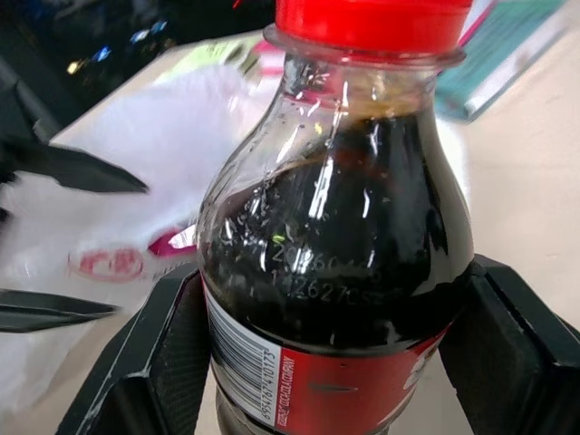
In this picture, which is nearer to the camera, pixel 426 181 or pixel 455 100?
pixel 426 181

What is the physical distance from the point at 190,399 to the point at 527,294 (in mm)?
69

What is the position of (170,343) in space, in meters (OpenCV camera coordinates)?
(-0.021, 0.023, 0.064)

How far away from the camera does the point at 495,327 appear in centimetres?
6.5

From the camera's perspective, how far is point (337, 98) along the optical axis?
0.197ft

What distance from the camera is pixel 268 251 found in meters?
0.063

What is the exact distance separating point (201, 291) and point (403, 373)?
0.045 m

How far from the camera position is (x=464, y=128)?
0.293 metres

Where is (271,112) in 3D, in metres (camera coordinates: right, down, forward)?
(-0.003, -0.021, 0.071)

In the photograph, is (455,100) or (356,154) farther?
(455,100)

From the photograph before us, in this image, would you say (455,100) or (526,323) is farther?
(455,100)

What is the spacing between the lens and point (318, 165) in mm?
64

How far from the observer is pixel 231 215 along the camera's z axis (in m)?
0.069

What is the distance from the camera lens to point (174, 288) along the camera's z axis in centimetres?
7.4

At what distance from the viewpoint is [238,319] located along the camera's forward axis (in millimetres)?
64

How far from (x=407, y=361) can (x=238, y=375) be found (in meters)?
0.033

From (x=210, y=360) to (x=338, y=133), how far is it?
5.9 cm

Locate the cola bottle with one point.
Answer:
[335,227]
